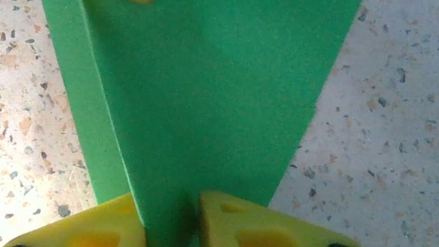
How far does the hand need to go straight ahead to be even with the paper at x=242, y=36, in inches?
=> Around 1.2 in forward.
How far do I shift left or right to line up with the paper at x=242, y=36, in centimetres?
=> It comes to 2.0 cm to the right.
